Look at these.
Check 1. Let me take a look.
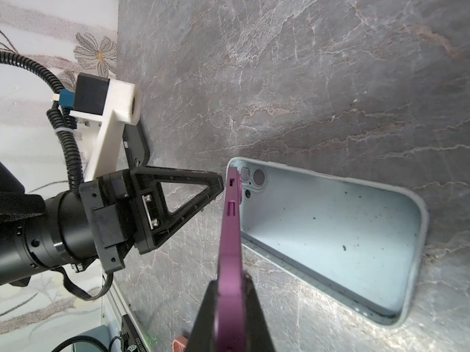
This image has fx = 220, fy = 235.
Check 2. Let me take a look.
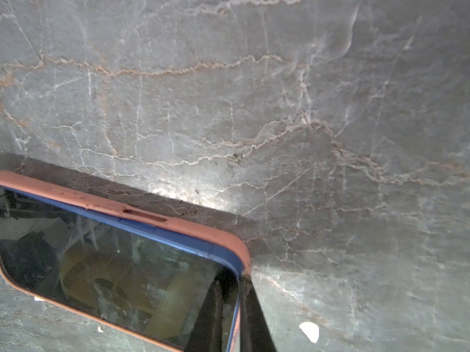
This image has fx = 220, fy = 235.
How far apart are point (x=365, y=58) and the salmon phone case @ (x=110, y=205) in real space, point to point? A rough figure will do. About 0.12 metres
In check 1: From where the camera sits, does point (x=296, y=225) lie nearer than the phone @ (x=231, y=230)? No
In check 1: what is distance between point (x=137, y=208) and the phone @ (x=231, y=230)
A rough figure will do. About 0.12 metres
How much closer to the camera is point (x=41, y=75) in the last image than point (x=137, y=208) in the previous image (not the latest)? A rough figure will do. 0.08 metres
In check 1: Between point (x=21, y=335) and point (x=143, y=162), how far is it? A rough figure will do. About 0.56 metres
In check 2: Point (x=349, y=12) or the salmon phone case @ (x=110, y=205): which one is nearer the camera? Point (x=349, y=12)
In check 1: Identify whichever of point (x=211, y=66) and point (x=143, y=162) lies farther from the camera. Point (x=143, y=162)
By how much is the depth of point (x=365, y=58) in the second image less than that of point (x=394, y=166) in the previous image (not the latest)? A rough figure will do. 0.05 metres
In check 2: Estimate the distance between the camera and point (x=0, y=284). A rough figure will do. About 0.16 metres
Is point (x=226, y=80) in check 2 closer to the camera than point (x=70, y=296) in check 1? Yes
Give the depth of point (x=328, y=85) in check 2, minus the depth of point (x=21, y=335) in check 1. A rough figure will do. -0.47 metres
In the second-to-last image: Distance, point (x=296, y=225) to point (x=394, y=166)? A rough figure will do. About 0.08 metres
